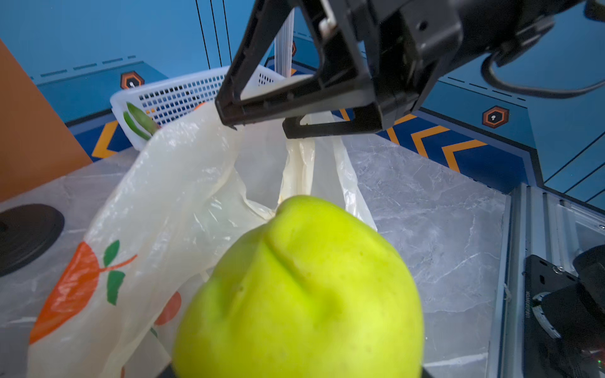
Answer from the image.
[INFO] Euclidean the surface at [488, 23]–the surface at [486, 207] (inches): 18.9
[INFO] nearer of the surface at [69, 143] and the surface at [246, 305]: surface at [246, 305]
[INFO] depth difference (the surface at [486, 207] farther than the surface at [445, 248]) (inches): 2.8
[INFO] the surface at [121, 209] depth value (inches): 6.2
